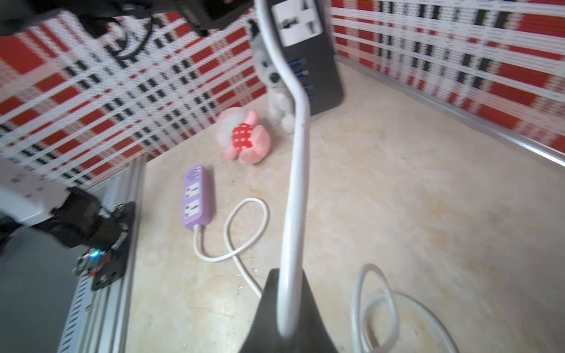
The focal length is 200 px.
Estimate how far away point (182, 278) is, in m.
0.369
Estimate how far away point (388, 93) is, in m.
0.489
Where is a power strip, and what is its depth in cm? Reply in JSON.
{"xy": [297, 17], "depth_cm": 17.2}
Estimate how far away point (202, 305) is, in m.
0.328
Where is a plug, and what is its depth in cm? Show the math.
Pixel: (197, 200)
Endpoints: (183, 197), (212, 198)
Size in the image = √((212 − 183)² + (198 − 197)²) = 29 px
Real size ≈ 6.3 cm
Distance from the camera = focal length × real size / size in the image = 200 × 6.3 / 29 = 43.4 cm
